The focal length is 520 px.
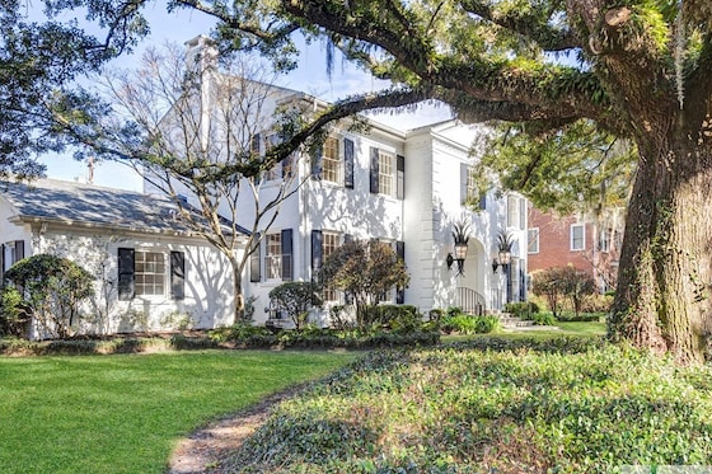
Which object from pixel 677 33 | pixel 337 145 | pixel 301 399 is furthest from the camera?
pixel 337 145

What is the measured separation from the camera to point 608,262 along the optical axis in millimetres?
25349

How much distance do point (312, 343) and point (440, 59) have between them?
713 centimetres

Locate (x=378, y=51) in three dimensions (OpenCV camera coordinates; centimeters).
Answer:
(35, -294, 835)

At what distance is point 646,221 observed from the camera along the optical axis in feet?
19.5

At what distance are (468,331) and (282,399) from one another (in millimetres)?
9490

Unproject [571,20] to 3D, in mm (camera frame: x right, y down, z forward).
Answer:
(2174, -2180, 5368)

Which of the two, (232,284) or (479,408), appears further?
(232,284)

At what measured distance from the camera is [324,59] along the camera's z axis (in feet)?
28.2

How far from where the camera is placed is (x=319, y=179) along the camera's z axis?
14.8 m

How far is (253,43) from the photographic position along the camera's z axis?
1005 centimetres

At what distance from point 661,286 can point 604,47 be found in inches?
105

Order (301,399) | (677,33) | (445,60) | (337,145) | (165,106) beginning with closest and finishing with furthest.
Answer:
(677,33)
(301,399)
(445,60)
(165,106)
(337,145)

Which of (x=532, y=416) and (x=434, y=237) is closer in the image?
(x=532, y=416)

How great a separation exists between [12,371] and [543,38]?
987 cm

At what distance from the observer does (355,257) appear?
12.6 meters

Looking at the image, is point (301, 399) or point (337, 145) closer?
point (301, 399)

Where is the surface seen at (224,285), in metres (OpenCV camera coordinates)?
(-4.07, 1.50, 15.98)

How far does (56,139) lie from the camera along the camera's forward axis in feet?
35.1

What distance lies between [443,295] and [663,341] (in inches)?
462

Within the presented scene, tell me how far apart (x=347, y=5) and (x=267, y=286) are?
32.9ft

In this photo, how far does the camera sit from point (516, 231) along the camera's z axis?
21994mm

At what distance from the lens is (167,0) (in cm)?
868
